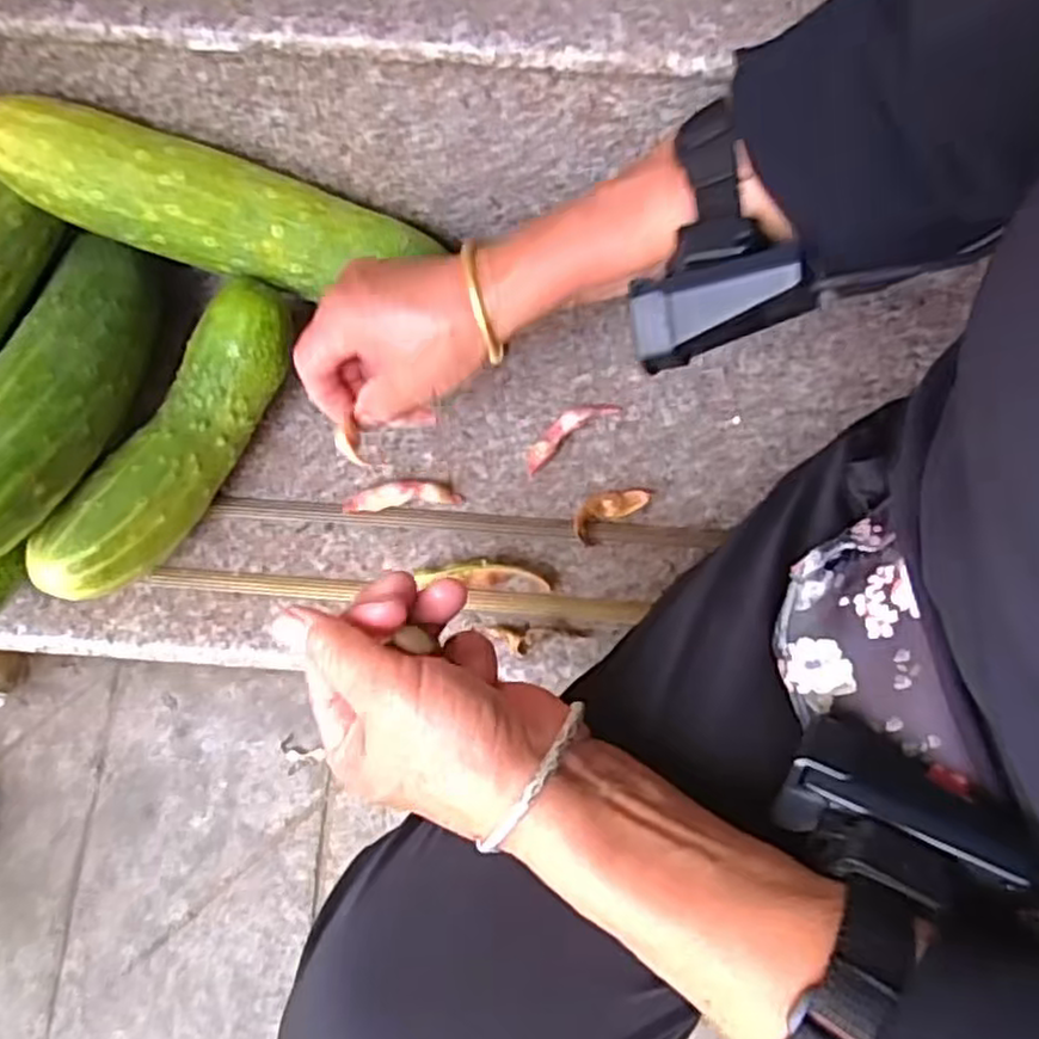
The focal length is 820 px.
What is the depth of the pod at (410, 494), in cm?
50.1
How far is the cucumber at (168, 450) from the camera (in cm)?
47.4
